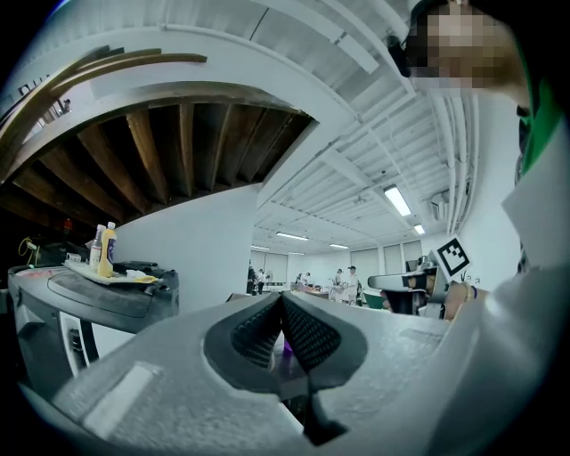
**Question:** ok so the spot at pixel (291, 155) and the spot at pixel (258, 265), which one is further away from the camera in this shot
Tell me briefly.
**Answer:** My answer is the spot at pixel (258, 265).

**Question:** What's the range from the camera to the spot at pixel (362, 237)? Tell me briefly.
**Answer:** About 15.2 feet from the camera.

**Question:** depth of the spot at pixel (340, 166)
Tell me briefly.
**Answer:** That's 4.8 feet.

**Question:** Is the spot at pixel (384, 270) less than 23 feet out from the lens?
**Answer:** yes

**Question:** What is the depth value of the spot at pixel (267, 235)? Tell me briefly.
**Answer:** Estimated at 15.0 feet.

**Question:** What distance separates the spot at pixel (302, 252) from the camera? Tell me briefly.
**Answer:** It's 19.1 feet away.

